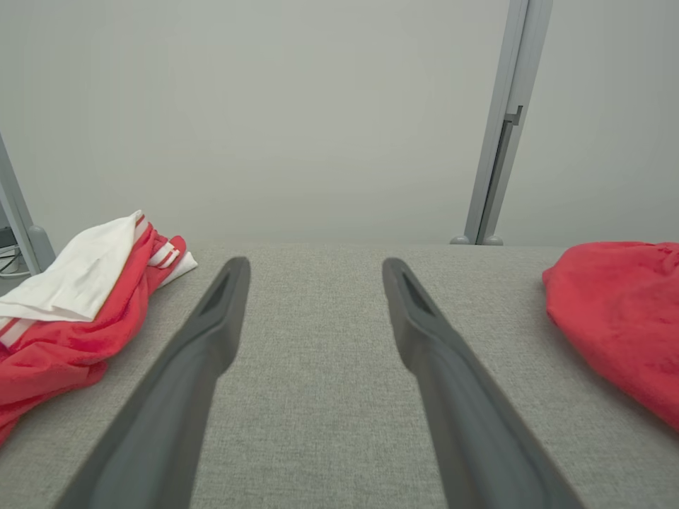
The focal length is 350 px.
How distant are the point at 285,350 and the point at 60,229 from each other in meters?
0.795

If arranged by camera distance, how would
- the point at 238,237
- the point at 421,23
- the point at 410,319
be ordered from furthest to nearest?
the point at 238,237, the point at 421,23, the point at 410,319

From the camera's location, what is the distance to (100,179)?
70.3cm

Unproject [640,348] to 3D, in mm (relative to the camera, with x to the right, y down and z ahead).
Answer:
(194, 60, 224)

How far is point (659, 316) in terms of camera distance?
0.758 feet

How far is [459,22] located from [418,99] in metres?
0.134

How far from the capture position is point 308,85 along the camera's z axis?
61.1cm

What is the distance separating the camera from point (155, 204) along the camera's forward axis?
72.9 cm

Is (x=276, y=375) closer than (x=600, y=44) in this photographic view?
Yes

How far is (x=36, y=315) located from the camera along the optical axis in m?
0.234

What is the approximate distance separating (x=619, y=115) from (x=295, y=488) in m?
0.791

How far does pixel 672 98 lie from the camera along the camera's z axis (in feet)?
1.995

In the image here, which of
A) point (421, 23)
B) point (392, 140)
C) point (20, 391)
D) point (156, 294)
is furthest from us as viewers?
point (392, 140)

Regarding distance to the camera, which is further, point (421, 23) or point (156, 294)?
point (421, 23)

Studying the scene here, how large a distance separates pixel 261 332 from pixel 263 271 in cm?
10.3

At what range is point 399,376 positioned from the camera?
248 mm

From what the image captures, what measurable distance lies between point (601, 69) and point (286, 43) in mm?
550

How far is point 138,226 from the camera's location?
0.328 meters

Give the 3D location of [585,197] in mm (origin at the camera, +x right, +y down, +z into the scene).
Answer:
(498, -115, 705)

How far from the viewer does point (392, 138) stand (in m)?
0.655

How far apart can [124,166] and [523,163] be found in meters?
0.802

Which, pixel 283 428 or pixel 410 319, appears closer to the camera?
pixel 410 319

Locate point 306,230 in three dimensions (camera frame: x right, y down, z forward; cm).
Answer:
(-7.2, -5.3, 75.3)
